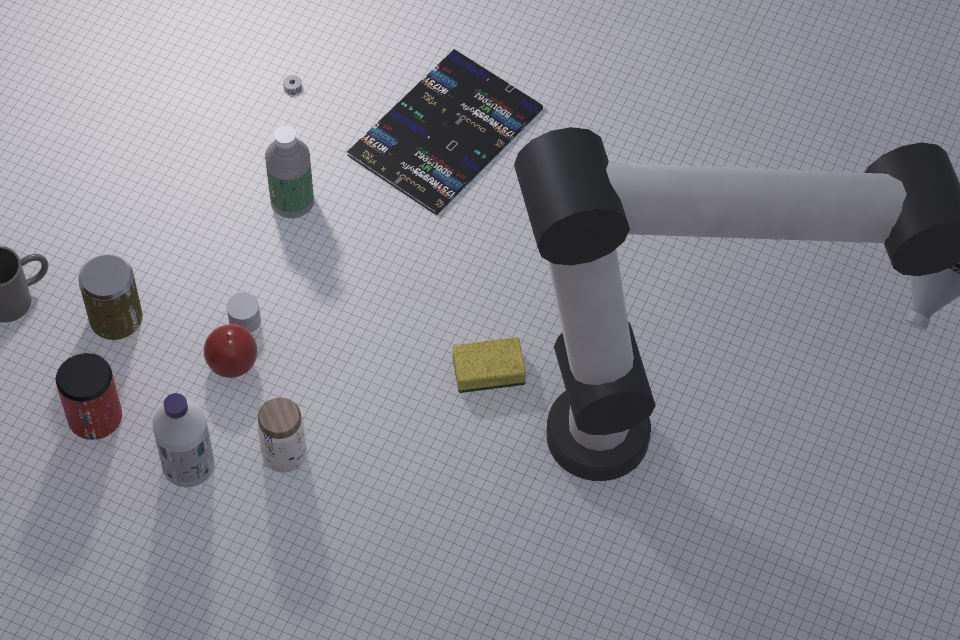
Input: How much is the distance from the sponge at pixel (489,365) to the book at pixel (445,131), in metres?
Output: Straight-line distance, the sponge at pixel (489,365) to the book at pixel (445,131): 0.42 metres.
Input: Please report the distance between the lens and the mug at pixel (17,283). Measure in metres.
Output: The camera sees the mug at pixel (17,283) at a depth of 3.01 metres.
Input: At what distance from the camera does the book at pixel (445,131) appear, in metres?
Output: Relative to the camera, the book at pixel (445,131) sits at a depth of 3.24 metres.
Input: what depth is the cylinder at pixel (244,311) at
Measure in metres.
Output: The cylinder at pixel (244,311) is at a depth of 3.03 metres.
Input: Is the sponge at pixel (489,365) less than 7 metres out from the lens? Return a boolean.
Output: true
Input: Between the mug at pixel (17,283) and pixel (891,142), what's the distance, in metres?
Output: Straight-line distance, the mug at pixel (17,283) to pixel (891,142): 1.27 metres.
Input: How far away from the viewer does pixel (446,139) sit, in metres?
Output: The photo places pixel (446,139) at a depth of 3.23 metres.
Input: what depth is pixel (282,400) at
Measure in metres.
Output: From the look of it, pixel (282,400) is 2.88 metres from the camera.
